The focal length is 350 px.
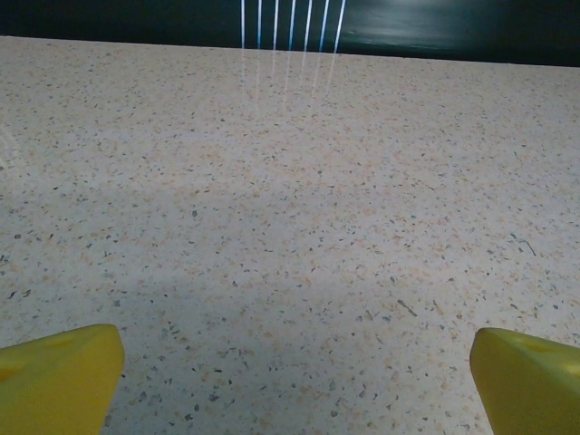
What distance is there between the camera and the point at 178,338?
0.17 m

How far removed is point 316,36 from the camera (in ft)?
1.36

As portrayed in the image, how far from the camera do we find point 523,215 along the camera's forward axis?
250mm

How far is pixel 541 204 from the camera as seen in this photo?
260 millimetres

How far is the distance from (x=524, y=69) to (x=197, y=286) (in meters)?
0.46

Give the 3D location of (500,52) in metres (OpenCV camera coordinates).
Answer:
(0.272, -0.213, 0.451)

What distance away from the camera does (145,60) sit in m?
0.35

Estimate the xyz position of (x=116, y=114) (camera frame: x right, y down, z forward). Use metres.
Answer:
(-0.142, -0.084, 0.286)

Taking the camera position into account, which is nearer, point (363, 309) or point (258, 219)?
point (363, 309)

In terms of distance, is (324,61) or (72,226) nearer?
(72,226)

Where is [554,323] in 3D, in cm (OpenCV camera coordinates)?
(14.7, 5.9, 19.4)

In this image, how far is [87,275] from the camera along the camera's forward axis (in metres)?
0.19

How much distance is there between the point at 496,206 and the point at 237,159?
192 millimetres

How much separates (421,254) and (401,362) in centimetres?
7.2

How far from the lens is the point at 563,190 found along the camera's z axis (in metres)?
0.27

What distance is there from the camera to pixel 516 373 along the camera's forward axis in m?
0.07

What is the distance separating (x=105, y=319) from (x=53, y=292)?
0.111ft

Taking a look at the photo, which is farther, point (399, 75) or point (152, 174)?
point (399, 75)

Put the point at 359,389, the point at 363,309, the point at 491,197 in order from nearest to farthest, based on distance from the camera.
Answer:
the point at 359,389 < the point at 363,309 < the point at 491,197

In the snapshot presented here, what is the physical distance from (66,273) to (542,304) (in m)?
0.27

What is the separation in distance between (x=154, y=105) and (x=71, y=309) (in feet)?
0.62

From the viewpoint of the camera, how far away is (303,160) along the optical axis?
0.27 m

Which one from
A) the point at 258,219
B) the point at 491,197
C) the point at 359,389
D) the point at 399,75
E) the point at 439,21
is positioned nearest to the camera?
the point at 359,389
